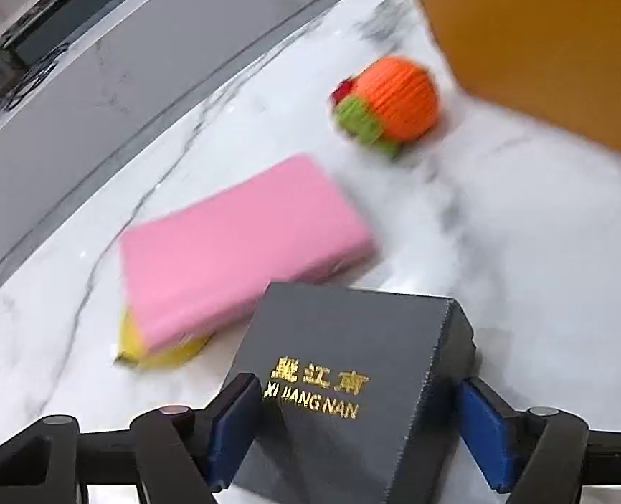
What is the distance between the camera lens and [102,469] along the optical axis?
0.295 ft

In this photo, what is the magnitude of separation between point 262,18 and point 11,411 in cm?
125.9

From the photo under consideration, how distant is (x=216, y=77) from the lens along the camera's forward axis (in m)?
1.365

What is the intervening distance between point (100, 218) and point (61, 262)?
1.73 inches

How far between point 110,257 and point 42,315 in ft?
0.226

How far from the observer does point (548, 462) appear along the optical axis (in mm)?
78

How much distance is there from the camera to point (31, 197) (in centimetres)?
131.0

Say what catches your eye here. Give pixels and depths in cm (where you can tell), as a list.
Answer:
- pink case (240, 249)
- orange knitted toy (391, 109): 24.0 cm

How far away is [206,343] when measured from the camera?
24.0cm

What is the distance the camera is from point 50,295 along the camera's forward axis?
346mm

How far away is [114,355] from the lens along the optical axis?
27.0 cm

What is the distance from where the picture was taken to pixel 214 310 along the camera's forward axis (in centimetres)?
21.2

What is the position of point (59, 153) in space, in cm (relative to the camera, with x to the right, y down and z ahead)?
(-66.9, -26.0, 128.6)

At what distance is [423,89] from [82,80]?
121.5 centimetres

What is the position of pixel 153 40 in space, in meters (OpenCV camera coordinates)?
(-0.408, -0.532, 1.240)
